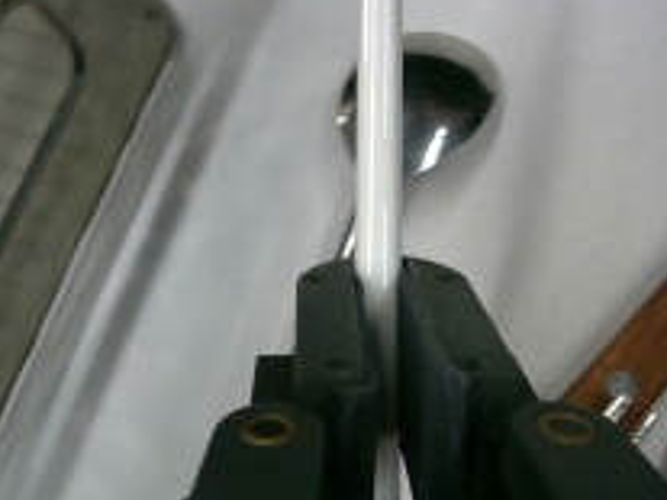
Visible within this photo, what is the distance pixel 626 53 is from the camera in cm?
17.8

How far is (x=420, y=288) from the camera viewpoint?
0.308 feet

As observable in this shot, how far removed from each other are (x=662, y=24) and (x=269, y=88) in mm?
103

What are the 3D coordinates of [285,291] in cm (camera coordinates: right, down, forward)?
(-1.2, 1.1, 17.7)

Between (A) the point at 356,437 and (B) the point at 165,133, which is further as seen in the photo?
(B) the point at 165,133

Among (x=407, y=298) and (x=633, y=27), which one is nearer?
(x=407, y=298)

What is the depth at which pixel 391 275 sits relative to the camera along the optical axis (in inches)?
3.96

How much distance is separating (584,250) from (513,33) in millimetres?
61

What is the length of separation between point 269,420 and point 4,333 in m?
0.125

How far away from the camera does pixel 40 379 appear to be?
0.182 metres

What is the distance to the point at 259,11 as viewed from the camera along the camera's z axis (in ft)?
0.667

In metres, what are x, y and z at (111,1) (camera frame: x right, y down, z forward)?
(-0.055, -0.061, 0.172)

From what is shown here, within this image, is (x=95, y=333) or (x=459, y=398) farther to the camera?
(x=95, y=333)

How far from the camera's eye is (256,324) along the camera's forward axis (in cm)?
17.6

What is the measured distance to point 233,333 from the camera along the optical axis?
0.577 ft

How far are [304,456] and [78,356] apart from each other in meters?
0.133

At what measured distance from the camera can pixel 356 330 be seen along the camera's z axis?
0.284ft

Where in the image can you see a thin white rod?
(378, 88)
